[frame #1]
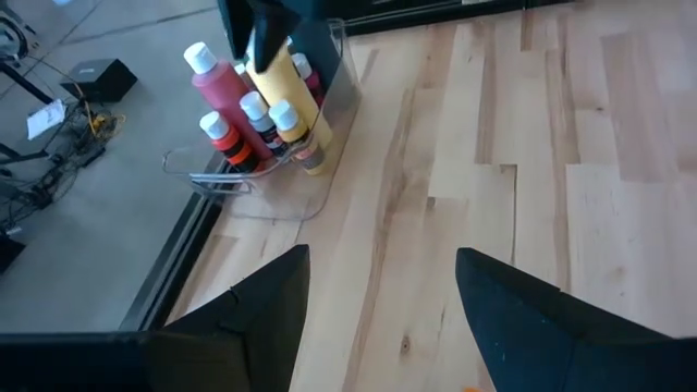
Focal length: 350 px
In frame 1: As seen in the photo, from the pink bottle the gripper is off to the right.
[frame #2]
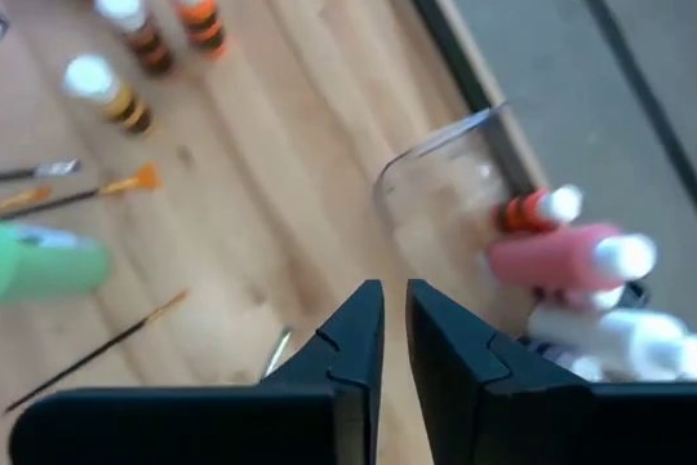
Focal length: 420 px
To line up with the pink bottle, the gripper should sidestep right.
